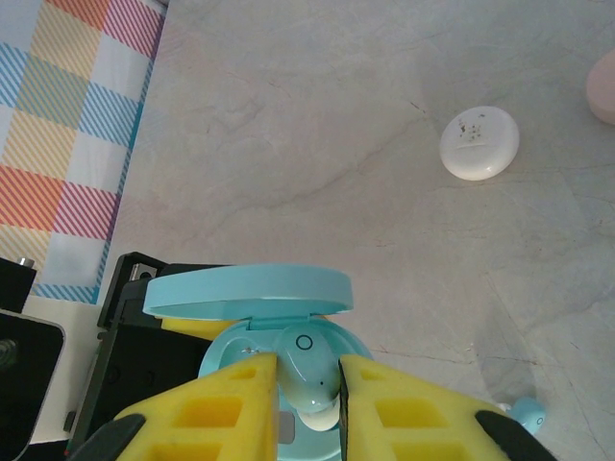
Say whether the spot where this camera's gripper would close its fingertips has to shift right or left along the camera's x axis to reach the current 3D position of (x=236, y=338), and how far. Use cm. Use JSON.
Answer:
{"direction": "left", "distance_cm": 2.2}

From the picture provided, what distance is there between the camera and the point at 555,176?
228 millimetres

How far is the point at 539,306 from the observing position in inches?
8.73

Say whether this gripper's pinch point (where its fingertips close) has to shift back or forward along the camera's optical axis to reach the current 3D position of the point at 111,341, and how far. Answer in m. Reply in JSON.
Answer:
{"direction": "forward", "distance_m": 0.053}

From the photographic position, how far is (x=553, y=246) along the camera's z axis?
0.223 m

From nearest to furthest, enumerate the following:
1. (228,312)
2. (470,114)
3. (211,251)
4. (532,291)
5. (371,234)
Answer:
(228,312), (532,291), (470,114), (371,234), (211,251)

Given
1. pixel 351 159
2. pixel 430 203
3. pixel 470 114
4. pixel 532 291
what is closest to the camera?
pixel 532 291

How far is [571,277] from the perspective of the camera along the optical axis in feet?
0.702

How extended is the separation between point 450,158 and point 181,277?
21.6 cm

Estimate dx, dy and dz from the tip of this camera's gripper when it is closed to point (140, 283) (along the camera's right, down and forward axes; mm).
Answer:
(-67, -14, 59)

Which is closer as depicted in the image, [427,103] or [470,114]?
[470,114]

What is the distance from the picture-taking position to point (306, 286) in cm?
8.9

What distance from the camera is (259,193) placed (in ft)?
1.332

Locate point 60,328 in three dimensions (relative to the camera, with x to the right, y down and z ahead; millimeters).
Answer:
(-81, 33, 125)

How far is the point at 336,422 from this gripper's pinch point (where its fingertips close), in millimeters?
17

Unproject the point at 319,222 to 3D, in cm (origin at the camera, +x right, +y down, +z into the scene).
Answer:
(1.5, -0.9, 34.4)

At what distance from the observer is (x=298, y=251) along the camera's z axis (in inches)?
13.98

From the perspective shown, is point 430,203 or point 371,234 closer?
point 430,203

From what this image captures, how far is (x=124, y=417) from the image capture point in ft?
0.206

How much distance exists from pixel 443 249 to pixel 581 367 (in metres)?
0.102

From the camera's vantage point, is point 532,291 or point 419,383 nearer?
point 419,383

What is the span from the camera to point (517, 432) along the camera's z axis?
0.189 ft

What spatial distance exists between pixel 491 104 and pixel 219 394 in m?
0.269

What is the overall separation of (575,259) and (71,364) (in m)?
0.259

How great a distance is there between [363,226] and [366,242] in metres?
0.014

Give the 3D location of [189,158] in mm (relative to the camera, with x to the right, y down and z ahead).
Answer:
(-154, -99, 514)

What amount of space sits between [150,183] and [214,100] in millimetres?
174
